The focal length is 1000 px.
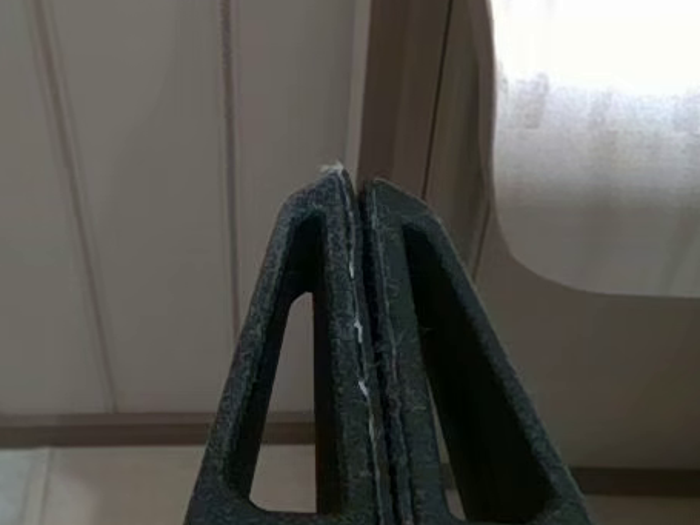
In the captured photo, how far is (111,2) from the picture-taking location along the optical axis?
0.681 metres

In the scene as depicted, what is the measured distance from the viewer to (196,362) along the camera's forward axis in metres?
1.022

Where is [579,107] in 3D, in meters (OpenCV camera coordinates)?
(0.056, -0.038, 0.252)

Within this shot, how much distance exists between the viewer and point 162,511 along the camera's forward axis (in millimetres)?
1094

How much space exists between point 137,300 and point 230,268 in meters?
0.103

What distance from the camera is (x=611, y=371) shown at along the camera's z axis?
3.225 ft

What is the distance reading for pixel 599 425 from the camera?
1068mm

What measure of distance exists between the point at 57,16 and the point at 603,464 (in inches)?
30.32

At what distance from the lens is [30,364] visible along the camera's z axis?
1.011m

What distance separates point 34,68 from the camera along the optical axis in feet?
2.351

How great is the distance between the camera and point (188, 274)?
913 millimetres

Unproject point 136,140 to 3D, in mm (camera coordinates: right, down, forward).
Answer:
(-169, -97, 785)

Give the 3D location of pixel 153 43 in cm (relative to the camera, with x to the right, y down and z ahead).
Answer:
(-14.1, -15.8, 71.1)

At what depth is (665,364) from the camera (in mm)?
977

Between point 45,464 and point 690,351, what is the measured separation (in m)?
0.699

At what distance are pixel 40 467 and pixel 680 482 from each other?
719 millimetres
